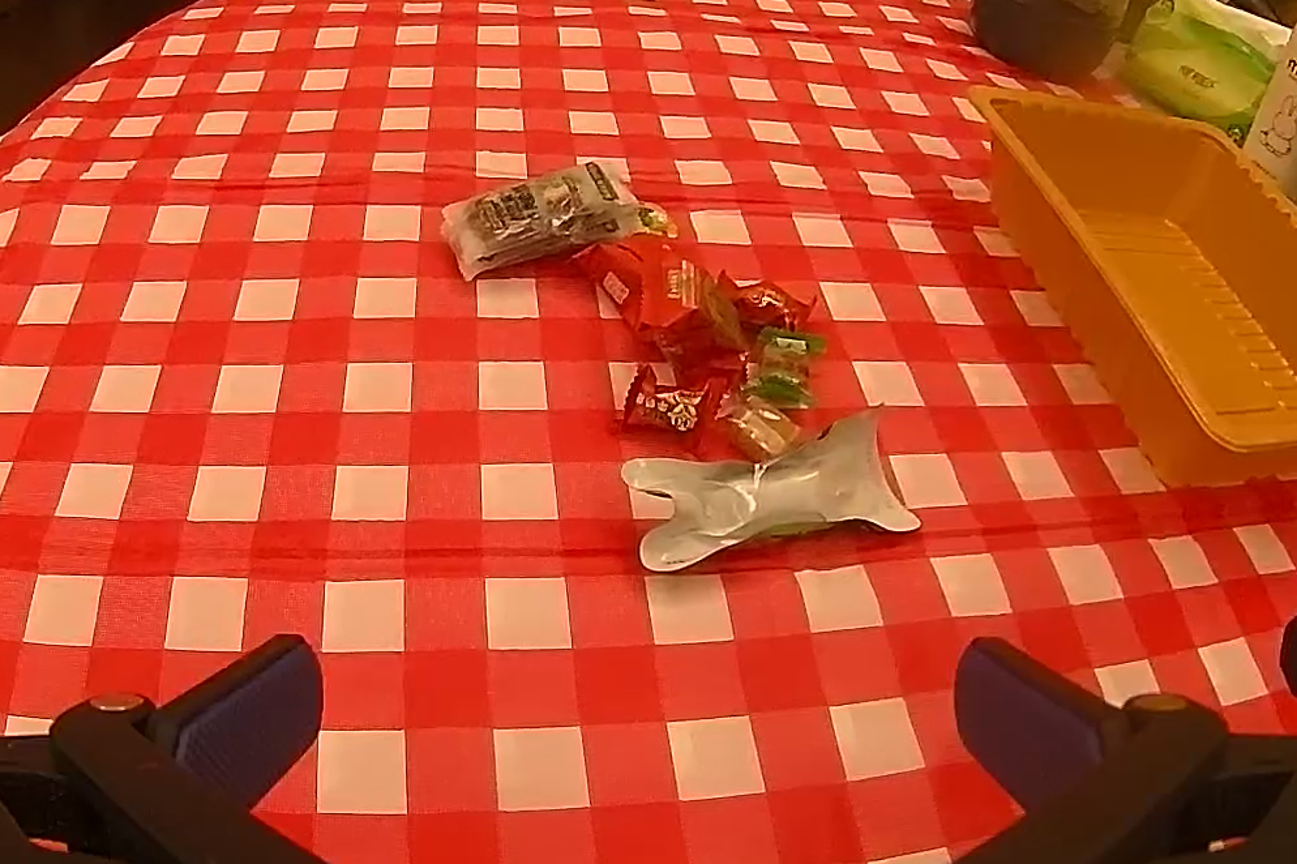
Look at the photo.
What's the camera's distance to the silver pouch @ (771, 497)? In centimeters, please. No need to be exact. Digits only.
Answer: 34
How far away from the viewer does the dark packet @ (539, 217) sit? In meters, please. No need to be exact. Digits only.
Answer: 0.44
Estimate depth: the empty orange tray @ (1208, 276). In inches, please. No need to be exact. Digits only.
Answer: 21
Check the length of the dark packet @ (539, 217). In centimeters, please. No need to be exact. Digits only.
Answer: 8
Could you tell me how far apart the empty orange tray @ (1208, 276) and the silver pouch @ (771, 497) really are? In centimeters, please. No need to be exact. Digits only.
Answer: 38
